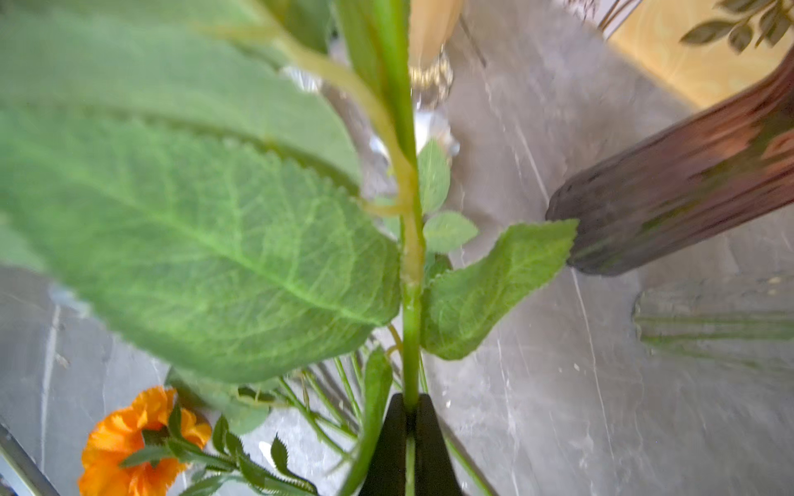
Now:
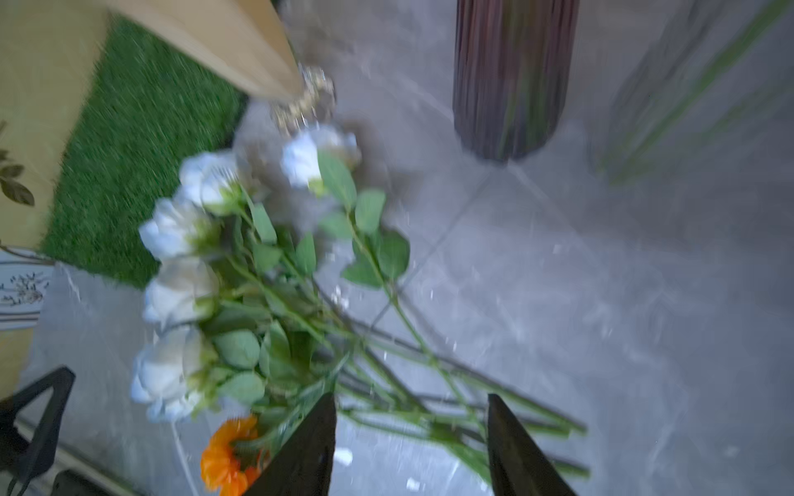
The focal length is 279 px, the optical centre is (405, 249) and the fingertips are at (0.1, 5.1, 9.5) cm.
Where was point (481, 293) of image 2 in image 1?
[495, 367]
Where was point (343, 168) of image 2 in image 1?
[445, 174]
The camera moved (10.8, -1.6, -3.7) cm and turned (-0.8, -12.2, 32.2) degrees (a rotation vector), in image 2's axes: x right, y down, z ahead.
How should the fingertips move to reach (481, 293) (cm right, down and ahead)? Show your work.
Match in image 1: (495, 367)
Lens distortion: small
Without the rotation = (495, 367) rotated by (0.8, 12.2, -32.2) degrees = (620, 285)
Disparity in x = 620 - 481 = 139 px
Pixels from centre = 620 - 405 = 215 px
Depth = (focal length · move right - pixels from centre · move ahead) / disparity = (279 · 10.8 - 215 · (-3.7)) / 139 = (3013.2 - (-795.5)) / 139 = 3808.7 / 139 = 27.4 cm
Right of the camera ≈ 7.4 cm
Down from the camera ≈ 4.1 cm
From the fingertips = (right, down, depth) - fingertips = (7.4, 4.1, 27.4) - (0.1, 5.1, 9.5) = (7.3, -1.0, 17.9) cm
Would closing now pinch that exact spot? no
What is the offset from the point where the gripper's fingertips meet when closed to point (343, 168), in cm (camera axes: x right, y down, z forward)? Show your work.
Match in image 1: (445, 174)
Lens distortion: small
Without the rotation = (445, 174) rotated by (0.8, 12.2, -32.2) degrees = (455, 140)
Disparity in x = 455 - 343 = 112 px
Pixels from centre = 455 - 405 = 50 px
Depth = (focal length · move right - pixels from centre · move ahead) / disparity = (279 · 10.8 - 50 · (-3.7)) / 112 = (3013.2 - (-185)) / 112 = 3198.2 / 112 = 28.6 cm
Right of the camera ≈ -6.3 cm
Down from the camera ≈ -7.8 cm
From the fingertips = (right, down, depth) - fingertips = (-6.3, -7.8, 28.6) - (0.1, 5.1, 9.5) = (-6.4, -12.9, 19.1) cm
Would closing now pinch that exact spot? no
